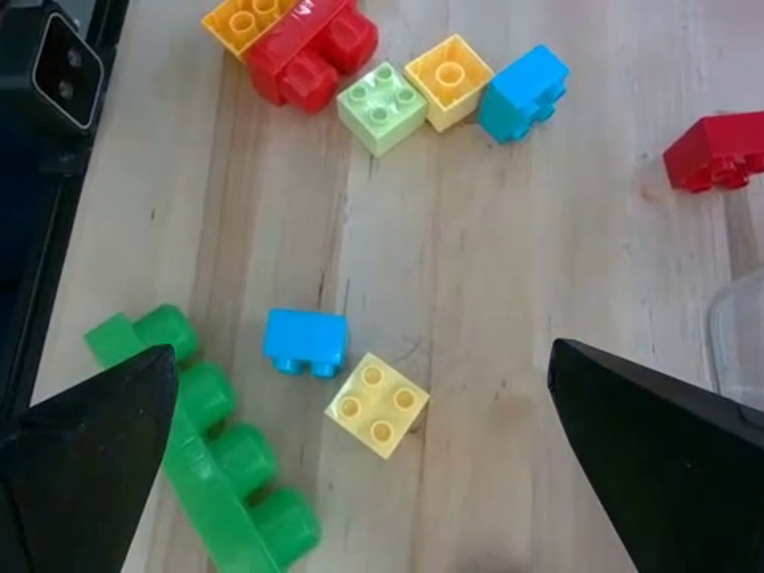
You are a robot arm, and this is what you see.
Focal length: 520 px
Lateral offset, tool tip to the yellow block at (x=378, y=405) (mm)? Digits only. Count left as positive.
-10

In which lateral direction, left or right, does the red block at (x=731, y=148) sit relative to the gripper?
right

For the next grasp on the blue block at (x=306, y=335), shift left or shift right?
left

How far is the blue block at (x=306, y=335) beyond where the jaws currently end, along the gripper axis (mm)? Digits only.
94

